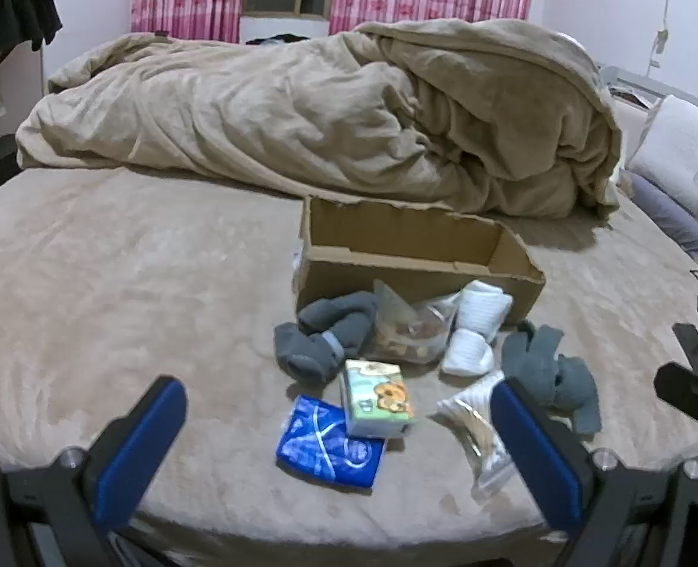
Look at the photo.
Could you figure out which of point <62, 146> and point <496, 271> is farther away? Answer: point <62, 146>
Could you figure out which of point <92, 131> and point <67, 310> is farther away? Answer: point <92, 131>
Could you figure out which of point <265, 64> and point <239, 156> is farther away? Answer: point <265, 64>
Depth of point <504, 134> from the viewer? Answer: approximately 477 mm
